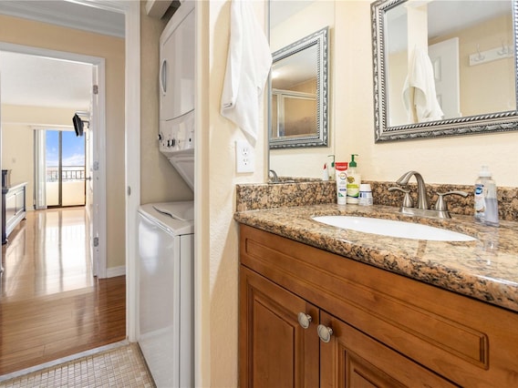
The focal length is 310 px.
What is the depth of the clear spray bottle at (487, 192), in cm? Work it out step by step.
Opposite edges: (485, 166), (485, 223)
Real size ≈ 17.5 cm
Size in the image = 223 − 166 = 57 px
Distance from the camera = focal length × real size ÷ size in the image = 310 × 17.5 ÷ 57 = 95.2 cm
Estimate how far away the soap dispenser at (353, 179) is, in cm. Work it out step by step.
Opposite edges: (354, 154), (353, 204)
Real size ≈ 22.1 cm
Size in the image = √((354 − 353)² + (204 − 154)²) = 50 px
Distance from the camera = focal length × real size ÷ size in the image = 310 × 22.1 ÷ 50 = 137.0 cm
